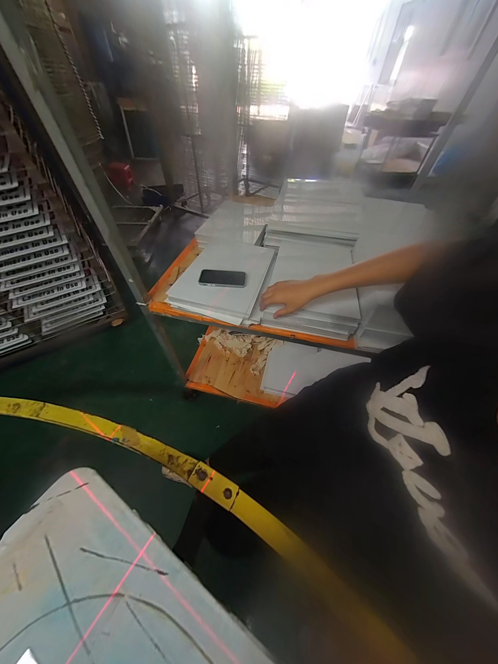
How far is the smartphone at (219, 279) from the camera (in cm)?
67.6
